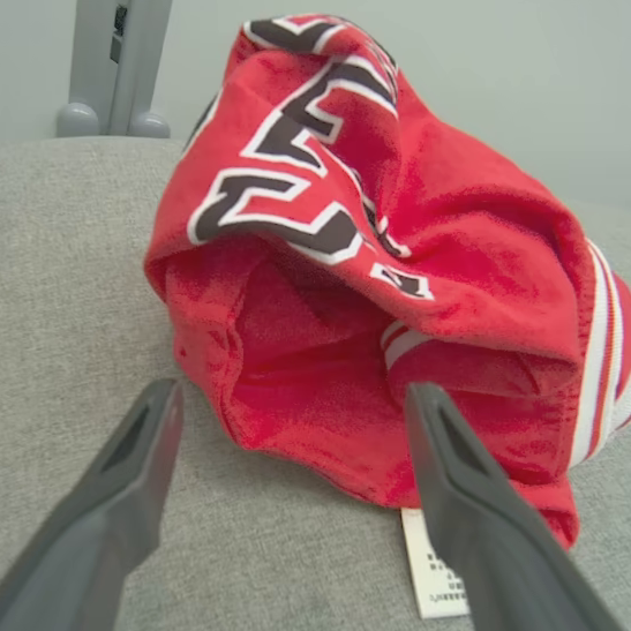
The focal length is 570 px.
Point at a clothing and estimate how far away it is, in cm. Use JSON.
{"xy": [373, 264], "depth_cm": 12.9}
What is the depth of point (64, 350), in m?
0.21
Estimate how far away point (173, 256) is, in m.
0.14
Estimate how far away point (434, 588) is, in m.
0.16
